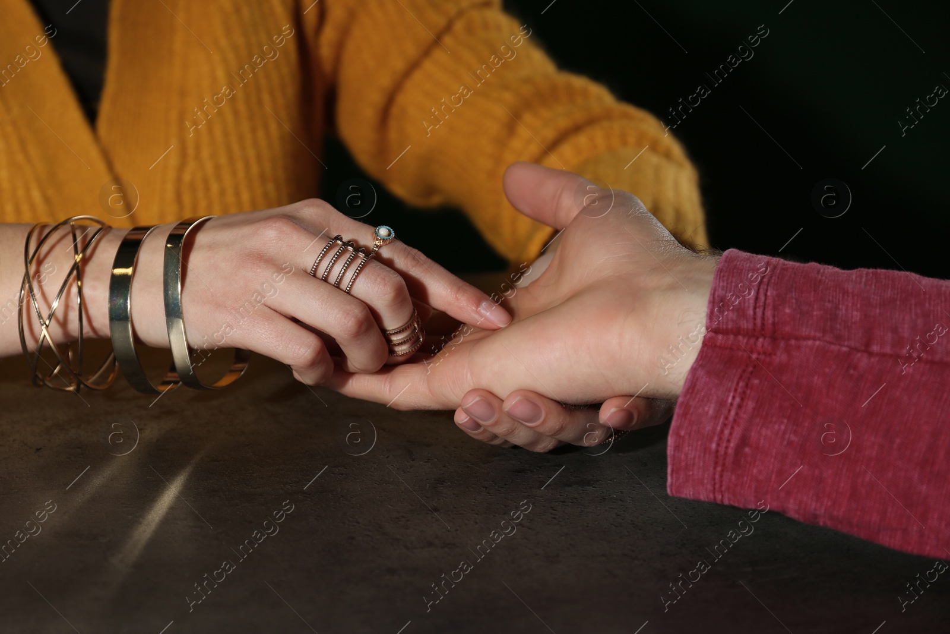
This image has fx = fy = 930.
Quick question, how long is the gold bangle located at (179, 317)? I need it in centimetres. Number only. 6.3
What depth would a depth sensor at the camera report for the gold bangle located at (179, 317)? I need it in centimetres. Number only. 35.3
